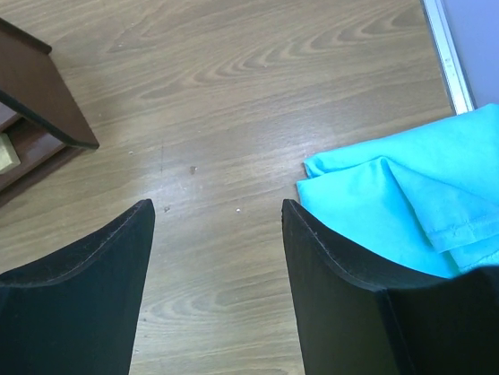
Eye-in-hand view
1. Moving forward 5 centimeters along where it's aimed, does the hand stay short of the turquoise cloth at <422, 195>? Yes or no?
Yes.
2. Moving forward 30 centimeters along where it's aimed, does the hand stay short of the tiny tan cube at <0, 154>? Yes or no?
No.
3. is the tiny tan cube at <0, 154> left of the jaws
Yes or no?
Yes.
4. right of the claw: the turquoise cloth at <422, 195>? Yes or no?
Yes.
